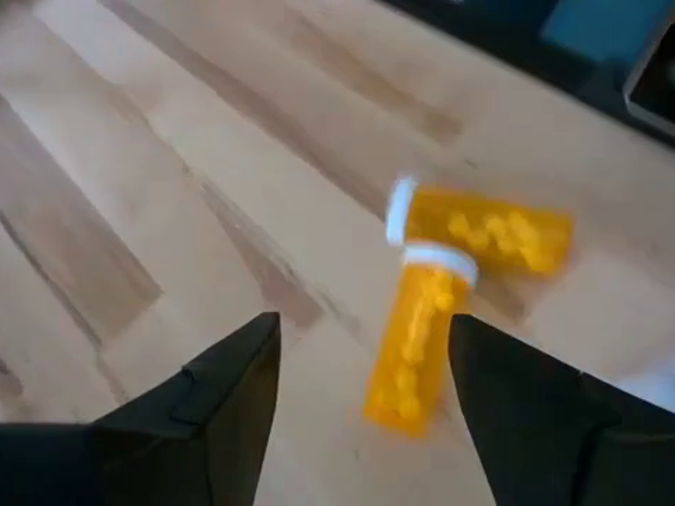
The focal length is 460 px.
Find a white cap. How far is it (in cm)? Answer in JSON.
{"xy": [433, 253], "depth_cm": 15.7}
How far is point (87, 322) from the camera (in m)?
0.206
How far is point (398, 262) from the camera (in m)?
0.182
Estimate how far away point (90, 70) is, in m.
0.273
